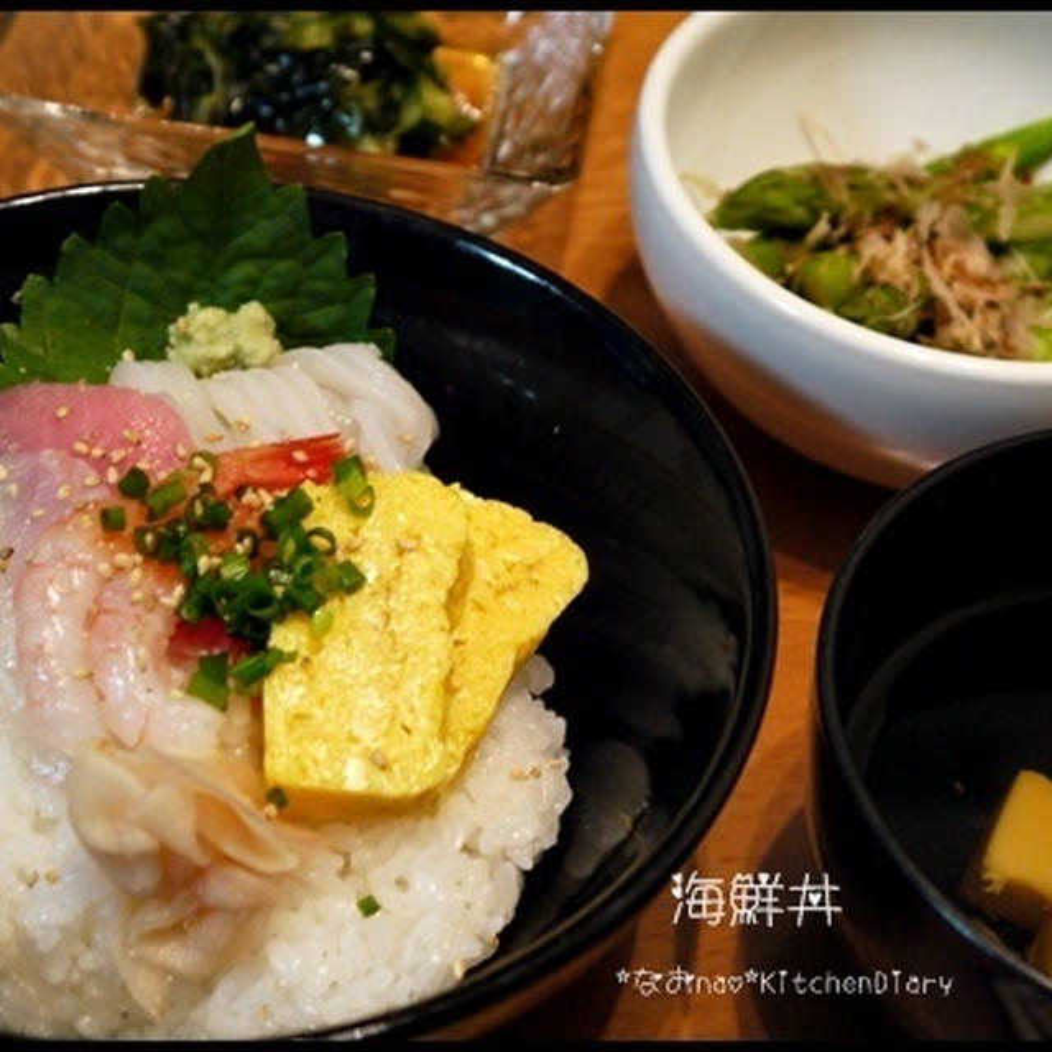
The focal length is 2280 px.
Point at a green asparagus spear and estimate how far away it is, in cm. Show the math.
Pixel: (814, 198)
Endpoints: (712, 211), (922, 186)
Size in pixels = √((922 − 712)² + (211 − 186)²) = 211 px
Actual size ≈ 5.0 cm
Distance = focal length × actual size ÷ size in pixels = 2280 × 5.0 ÷ 211 = 54.0 cm
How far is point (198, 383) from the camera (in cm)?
45.8
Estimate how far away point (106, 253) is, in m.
0.469
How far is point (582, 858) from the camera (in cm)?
42.6
